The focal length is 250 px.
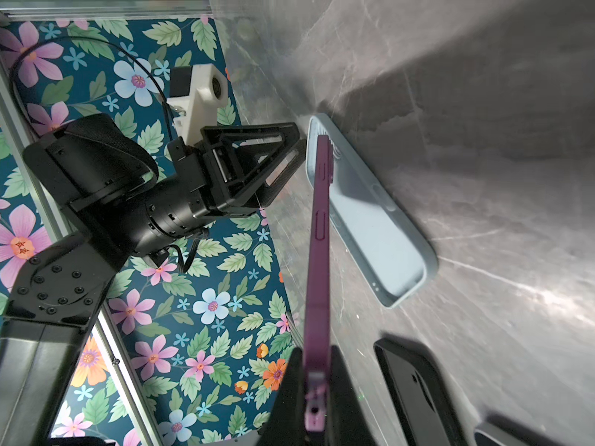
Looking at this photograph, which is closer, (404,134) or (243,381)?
(404,134)

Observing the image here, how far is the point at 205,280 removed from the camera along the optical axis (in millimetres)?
658

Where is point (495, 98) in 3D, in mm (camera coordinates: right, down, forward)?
(76, -45, 90)

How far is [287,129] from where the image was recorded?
0.217 m

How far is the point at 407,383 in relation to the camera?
0.686 feet

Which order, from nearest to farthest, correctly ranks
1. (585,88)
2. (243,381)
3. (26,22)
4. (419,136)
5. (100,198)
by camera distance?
(585,88) → (419,136) → (100,198) → (26,22) → (243,381)

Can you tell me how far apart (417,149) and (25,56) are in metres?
0.710

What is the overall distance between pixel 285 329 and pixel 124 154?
2.087 feet

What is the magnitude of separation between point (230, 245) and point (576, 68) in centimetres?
65.6

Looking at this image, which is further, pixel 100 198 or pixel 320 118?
pixel 100 198

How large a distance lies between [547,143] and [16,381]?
375 millimetres

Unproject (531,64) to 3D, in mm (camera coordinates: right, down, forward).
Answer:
(78, -50, 77)

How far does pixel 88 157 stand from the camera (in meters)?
0.222

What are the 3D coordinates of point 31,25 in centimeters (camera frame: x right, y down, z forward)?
(-48.5, -33.9, 48.0)

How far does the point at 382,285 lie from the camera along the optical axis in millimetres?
204

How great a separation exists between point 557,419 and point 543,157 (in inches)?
4.23

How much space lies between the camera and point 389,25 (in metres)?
0.124

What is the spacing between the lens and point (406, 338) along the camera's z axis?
0.194m

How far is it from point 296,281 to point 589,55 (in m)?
0.468

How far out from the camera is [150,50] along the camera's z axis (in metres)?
0.546

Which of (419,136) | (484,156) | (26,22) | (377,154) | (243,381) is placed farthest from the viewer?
(243,381)

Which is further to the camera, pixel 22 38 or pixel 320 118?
pixel 22 38

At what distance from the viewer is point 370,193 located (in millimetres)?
171
